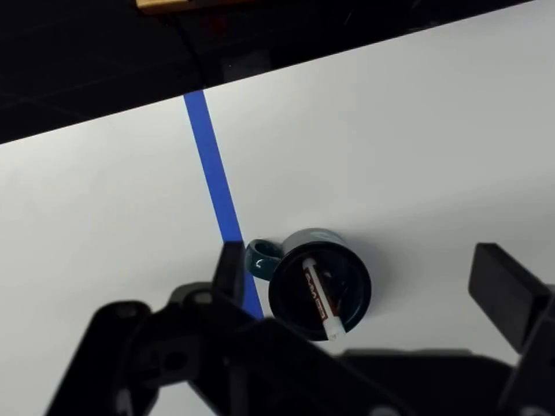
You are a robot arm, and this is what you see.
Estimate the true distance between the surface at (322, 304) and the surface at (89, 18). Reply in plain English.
Around 1318 millimeters, point to point.
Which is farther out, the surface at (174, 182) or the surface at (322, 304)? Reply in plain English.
The surface at (174, 182) is further away.
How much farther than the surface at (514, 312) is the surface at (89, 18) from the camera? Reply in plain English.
Roughly 1210 millimeters.
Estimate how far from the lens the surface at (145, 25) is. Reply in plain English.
Roughly 1344 millimeters from the viewpoint.
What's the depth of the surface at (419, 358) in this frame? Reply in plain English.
That's 95 millimeters.
